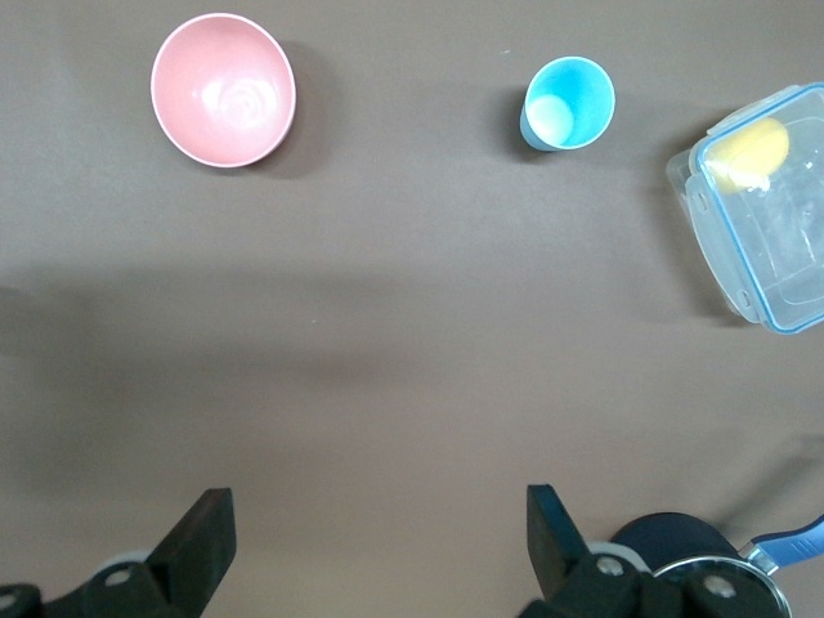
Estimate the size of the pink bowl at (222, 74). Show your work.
True span ≈ 13.9 cm
Endpoints: (169, 36), (277, 145)
Span in the image = √((277 − 169)² + (145 − 36)²) = 153 px
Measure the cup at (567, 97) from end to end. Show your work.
True span ≈ 9.0 cm
Endpoints: (567, 57), (567, 148)
Span in the image = 148 − 57 = 91 px
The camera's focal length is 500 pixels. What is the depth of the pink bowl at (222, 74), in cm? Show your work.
Distance = focal length × true span / span in the image = 500 × 13.9 / 153 = 45.4 cm
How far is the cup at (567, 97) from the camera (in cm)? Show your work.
Distance = focal length × true span / span in the image = 500 × 9.0 / 91 = 49.5 cm
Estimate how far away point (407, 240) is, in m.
0.54
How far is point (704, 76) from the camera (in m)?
0.50
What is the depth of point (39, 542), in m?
0.61
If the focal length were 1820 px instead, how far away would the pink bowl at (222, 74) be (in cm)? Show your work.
Distance = focal length × true span / span in the image = 1820 × 13.9 / 153 = 165.3 cm
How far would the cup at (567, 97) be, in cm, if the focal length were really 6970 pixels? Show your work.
Distance = focal length × true span / span in the image = 6970 × 9.0 / 91 = 689.3 cm
